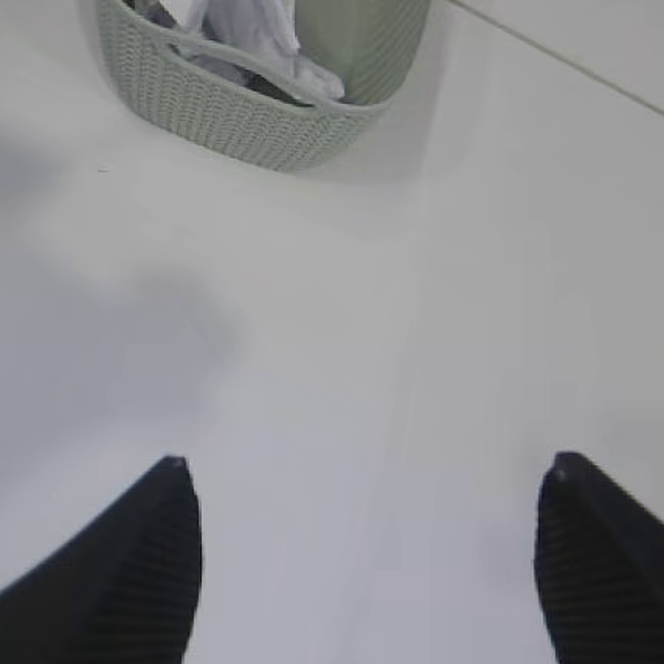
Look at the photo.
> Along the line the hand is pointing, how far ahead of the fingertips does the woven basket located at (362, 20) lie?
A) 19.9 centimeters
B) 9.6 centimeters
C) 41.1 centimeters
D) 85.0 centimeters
C)
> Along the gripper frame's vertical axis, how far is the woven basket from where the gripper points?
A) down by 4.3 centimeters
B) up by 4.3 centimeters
B)
